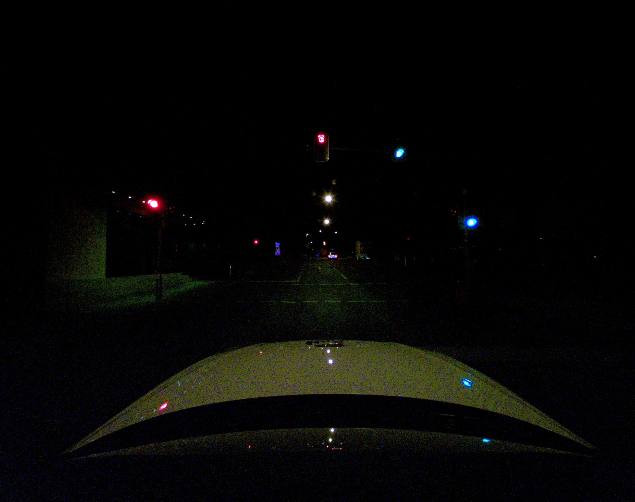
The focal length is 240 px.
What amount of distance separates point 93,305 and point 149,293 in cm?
204

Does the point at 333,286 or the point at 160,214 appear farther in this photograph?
the point at 333,286

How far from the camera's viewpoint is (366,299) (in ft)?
24.5

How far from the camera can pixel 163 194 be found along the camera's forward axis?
30.4ft

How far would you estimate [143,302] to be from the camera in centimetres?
721

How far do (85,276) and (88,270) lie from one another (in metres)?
0.19

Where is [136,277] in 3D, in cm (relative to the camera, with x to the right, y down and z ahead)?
(-665, 99, 853)

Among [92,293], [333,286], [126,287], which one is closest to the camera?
[92,293]

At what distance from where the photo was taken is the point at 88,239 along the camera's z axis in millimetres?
6828

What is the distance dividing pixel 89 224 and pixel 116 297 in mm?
2378

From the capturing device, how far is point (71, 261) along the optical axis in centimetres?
635

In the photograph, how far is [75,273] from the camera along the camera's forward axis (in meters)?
6.45

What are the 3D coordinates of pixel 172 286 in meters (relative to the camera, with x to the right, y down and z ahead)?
(-6.50, 1.57, 10.29)

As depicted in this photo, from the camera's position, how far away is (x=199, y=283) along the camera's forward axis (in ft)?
37.4

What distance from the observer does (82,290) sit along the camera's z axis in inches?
261

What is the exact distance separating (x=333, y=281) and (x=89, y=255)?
9196mm

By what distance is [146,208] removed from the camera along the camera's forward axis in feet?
28.4

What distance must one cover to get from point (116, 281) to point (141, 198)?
110 inches

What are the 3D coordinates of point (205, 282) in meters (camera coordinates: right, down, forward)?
(-5.67, 1.60, 11.59)

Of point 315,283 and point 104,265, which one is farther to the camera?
point 315,283

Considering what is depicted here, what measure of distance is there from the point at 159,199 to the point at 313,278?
27.4ft

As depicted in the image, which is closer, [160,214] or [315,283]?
[160,214]

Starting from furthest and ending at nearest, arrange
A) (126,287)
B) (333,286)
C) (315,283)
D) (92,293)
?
(315,283), (333,286), (126,287), (92,293)
